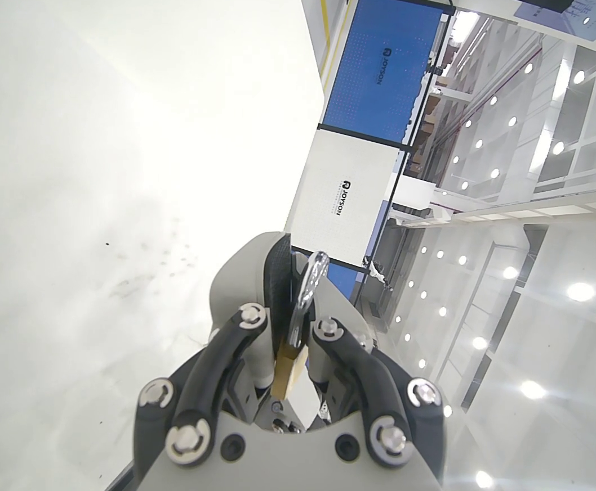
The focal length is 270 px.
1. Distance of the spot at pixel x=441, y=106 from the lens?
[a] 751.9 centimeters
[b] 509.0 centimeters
a
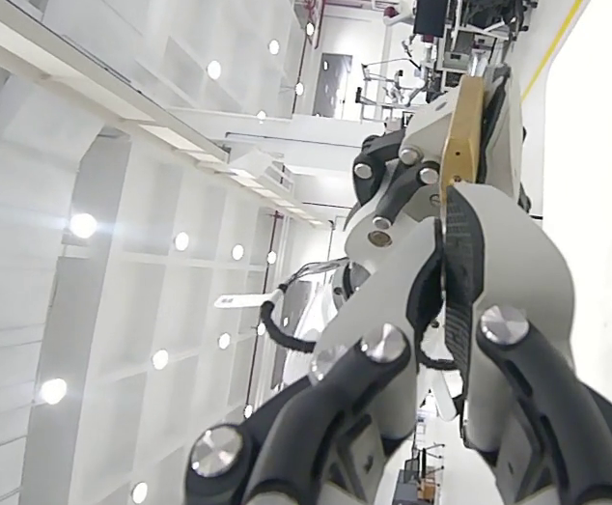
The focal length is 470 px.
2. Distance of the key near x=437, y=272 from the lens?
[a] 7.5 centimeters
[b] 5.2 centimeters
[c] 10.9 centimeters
c
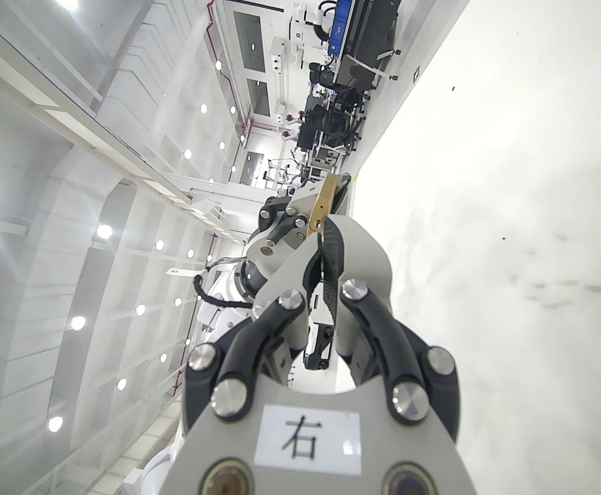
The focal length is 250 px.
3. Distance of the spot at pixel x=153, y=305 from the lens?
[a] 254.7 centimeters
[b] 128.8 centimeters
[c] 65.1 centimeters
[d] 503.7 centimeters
d
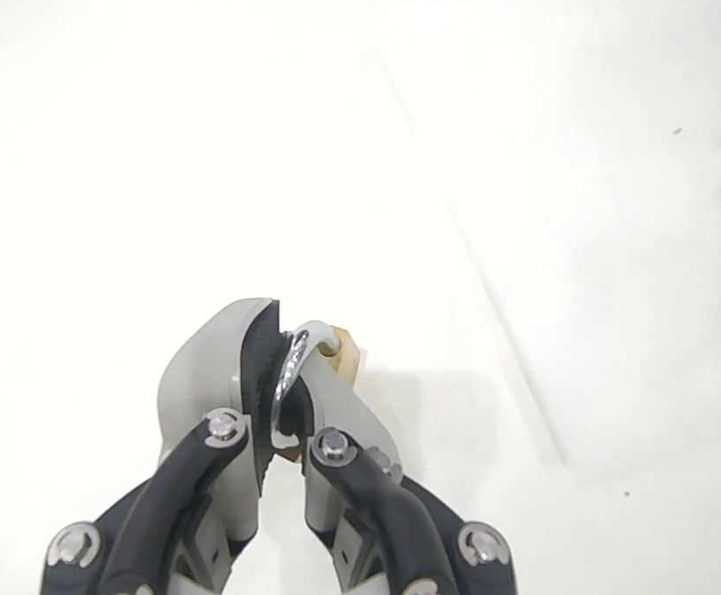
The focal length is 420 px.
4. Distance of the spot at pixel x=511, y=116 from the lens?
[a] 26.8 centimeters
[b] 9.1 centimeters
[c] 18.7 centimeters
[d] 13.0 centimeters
c
